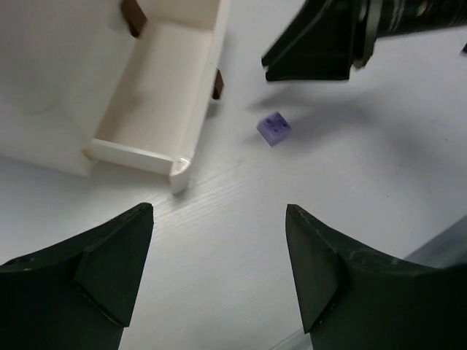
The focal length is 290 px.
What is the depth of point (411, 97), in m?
0.452
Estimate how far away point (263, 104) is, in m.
0.404
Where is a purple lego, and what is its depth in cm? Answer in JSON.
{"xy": [274, 129], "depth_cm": 37.0}
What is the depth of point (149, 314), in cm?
30.4
